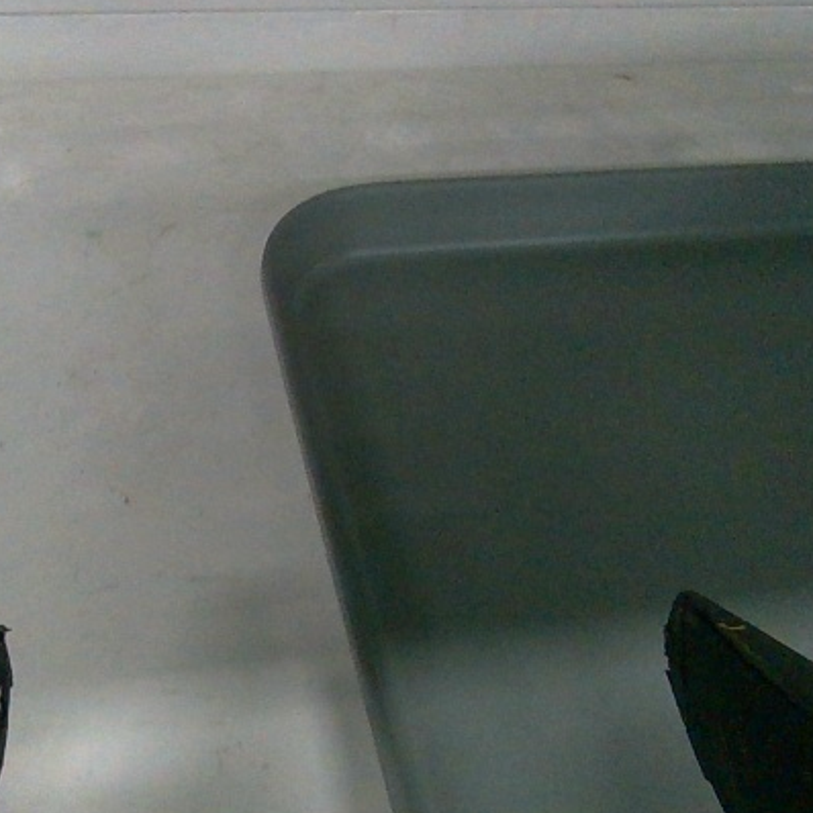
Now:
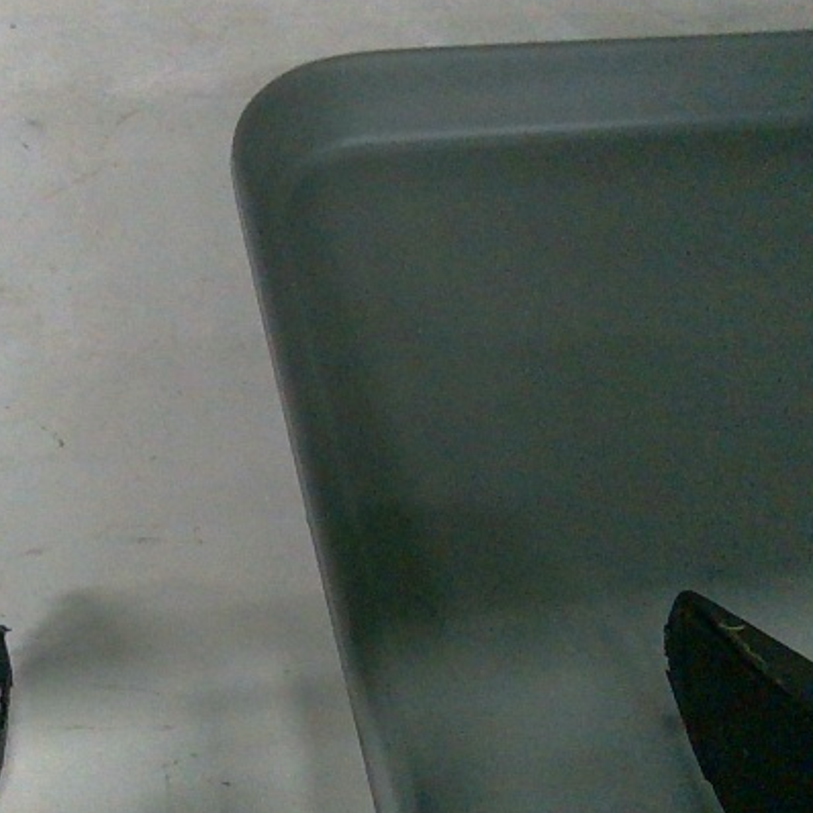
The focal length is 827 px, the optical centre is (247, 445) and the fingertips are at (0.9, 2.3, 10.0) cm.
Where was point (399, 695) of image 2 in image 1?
[401, 688]
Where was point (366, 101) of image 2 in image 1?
[371, 221]
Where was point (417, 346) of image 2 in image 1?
[413, 425]
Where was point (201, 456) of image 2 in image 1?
[240, 512]
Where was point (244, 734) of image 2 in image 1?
[278, 728]
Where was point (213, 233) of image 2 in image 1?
[245, 329]
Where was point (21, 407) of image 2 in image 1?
[93, 471]
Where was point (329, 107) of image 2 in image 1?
[340, 226]
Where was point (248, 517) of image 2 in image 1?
[279, 562]
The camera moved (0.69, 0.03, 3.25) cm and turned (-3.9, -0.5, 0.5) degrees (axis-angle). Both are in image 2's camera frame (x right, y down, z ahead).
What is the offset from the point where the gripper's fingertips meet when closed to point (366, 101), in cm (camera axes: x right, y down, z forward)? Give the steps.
Same point in image 1: (371, 221)
Lens distortion: small
With the camera's turn undone = (371, 221) rotated by (3.9, 0.5, -0.5) degrees = (379, 158)
Disparity in y = 158 − 101 = 57 px
Pixels from centre = 158 − 445 = -287 px
Depth = (focal length × move down − pixels from centre × move ahead) ÷ disparity = (827 × 0.03 − (-287) × 3.25) ÷ 57 = (24.81 − (-932.75)) ÷ 57 = 957.56 ÷ 57 = 16.8 cm
Right of the camera = (x − centre x) × depth ÷ focal length = (366 − 247) × 16.8 ÷ 827 = 2.4 cm
Down from the camera = (y − centre y) × depth ÷ focal length = (101 − 445) × 16.8 ÷ 827 = -7.0 cm
Offset = (right, down, depth) − fingertips = (2.4, -7.0, 16.8) − (0.9, 2.3, 10.0) = (1.5, -9.3, 6.8) cm
Between the fingers? no
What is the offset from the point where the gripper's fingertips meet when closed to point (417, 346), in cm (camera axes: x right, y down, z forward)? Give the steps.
Same point in image 1: (413, 425)
Lens distortion: small
With the camera's turn undone = (413, 425) rotated by (3.9, 0.5, -0.5) degrees = (421, 367)
Disparity in y = 367 − 346 = 21 px
Pixels from centre = 367 − 445 = -78 px
Depth = (focal length × move down − pixels from centre × move ahead) ÷ disparity = (827 × 0.03 − (-78) × 3.25) ÷ 21 = (24.81 − (-253.5)) ÷ 21 = 278.31 ÷ 21 = 13.3 cm
Right of the camera = (x − centre x) × depth ÷ focal length = (417 − 247) × 13.3 ÷ 827 = 2.7 cm
Down from the camera = (y − centre y) × depth ÷ focal length = (346 − 445) × 13.3 ÷ 827 = -1.6 cm
Offset = (right, down, depth) − fingertips = (2.7, -1.6, 13.3) − (0.9, 2.3, 10.0) = (1.8, -3.9, 3.3) cm
Between the fingers? no
